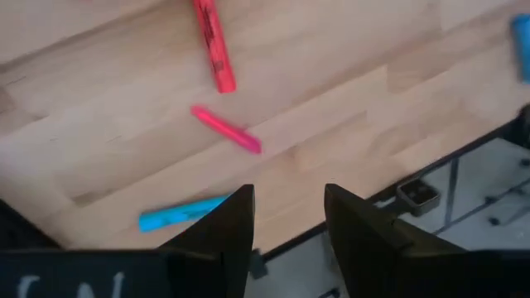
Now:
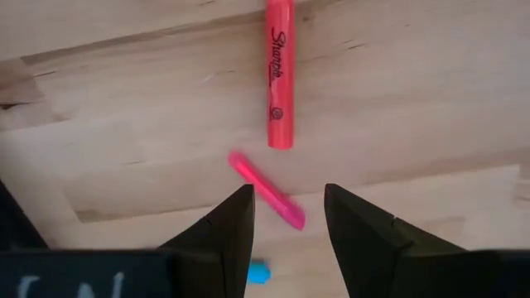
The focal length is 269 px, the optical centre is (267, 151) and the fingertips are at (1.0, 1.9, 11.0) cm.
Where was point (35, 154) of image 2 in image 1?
[21, 157]
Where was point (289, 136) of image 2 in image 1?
[232, 81]
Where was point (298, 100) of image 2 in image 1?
[230, 53]
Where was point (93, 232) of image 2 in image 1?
[93, 212]
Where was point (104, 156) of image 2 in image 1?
[86, 142]
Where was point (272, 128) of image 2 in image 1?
[218, 78]
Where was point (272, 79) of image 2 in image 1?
[209, 41]
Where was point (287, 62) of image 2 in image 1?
[216, 25]
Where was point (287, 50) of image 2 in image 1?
[214, 16]
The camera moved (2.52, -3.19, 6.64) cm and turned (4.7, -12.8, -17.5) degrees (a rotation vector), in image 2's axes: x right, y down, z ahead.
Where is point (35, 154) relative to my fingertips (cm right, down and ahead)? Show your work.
Match in image 1: (21, 157)
Lens distortion: small
With the camera's turn undone = (21, 157) rotated by (-4.7, 12.8, 17.5) degrees = (119, 122)
Shift in x = 119 − 35 = 84 px
Pixels from centre = 119 − 267 = -148 px
Depth = (focal length × move right − pixels from centre × move ahead) / shift = (269 × 2.52 − (-148) × 6.64) / 84 = (677.88 − (-982.72)) / 84 = 1660.6 / 84 = 19.8 cm
Right of the camera ≈ -17.3 cm
Down from the camera ≈ 0.2 cm
From the fingertips = (right, down, depth) − fingertips = (-17.3, 0.2, 19.8) − (1.0, 1.9, 11.0) = (-18.3, -1.7, 8.8) cm
Between the fingers? no
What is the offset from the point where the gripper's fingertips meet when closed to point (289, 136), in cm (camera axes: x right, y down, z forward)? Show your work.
Match in image 1: (232, 81)
Lens distortion: small
With the camera's turn undone = (232, 81) rotated by (-4.7, 12.8, 17.5) degrees = (311, 106)
Shift in y = 106 − 136 = -30 px
Pixels from centre = 106 − 151 = -45 px
Depth = (focal length × move down − pixels from centre × move ahead) / shift = (269 × (-3.19) − (-45) × 6.64) / (-30) = (-858.11 − (-298.8)) / (-30) = -559.31 / (-30) = 18.6 cm
Right of the camera = (x − centre x) × depth / focal length = (289 − 267) × 18.6 / 269 = 1.5 cm
Down from the camera = (y − centre y) × depth / focal length = (136 − 151) × 18.6 / 269 = -1.0 cm
From the fingertips = (right, down, depth) − fingertips = (1.5, -1.0, 18.6) − (1.0, 1.9, 11.0) = (0.5, -2.9, 7.6) cm
Between the fingers? no
